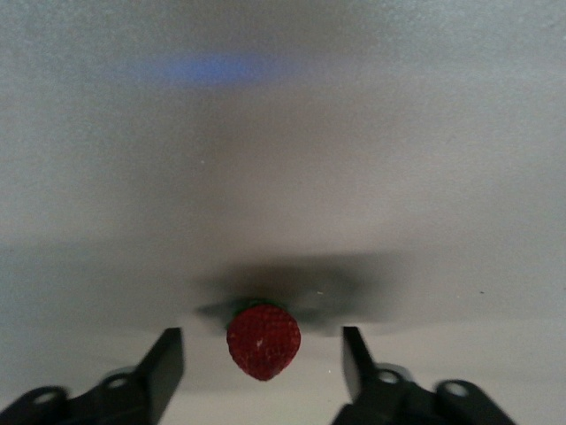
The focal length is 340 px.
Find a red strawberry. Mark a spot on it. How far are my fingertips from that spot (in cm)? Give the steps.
Where the fingertips would meet: pixel (262, 338), depth ≈ 16.4 cm
Red strawberry: pixel (263, 334), depth ≈ 13.9 cm
Ahead = object depth − fingertip depth = 13.9 − 16.4 = -2.5 cm
Right of the fingertips ≈ 0.2 cm
Down from the fingertips ≈ -1.1 cm
Straight-line distance = √(ahead² + right² + down²) = √((-2.5)² + 0.2² + (-1.1)²) = 2.7 cm
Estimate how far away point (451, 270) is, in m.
0.136
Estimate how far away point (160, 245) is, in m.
0.135
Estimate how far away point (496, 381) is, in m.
0.177
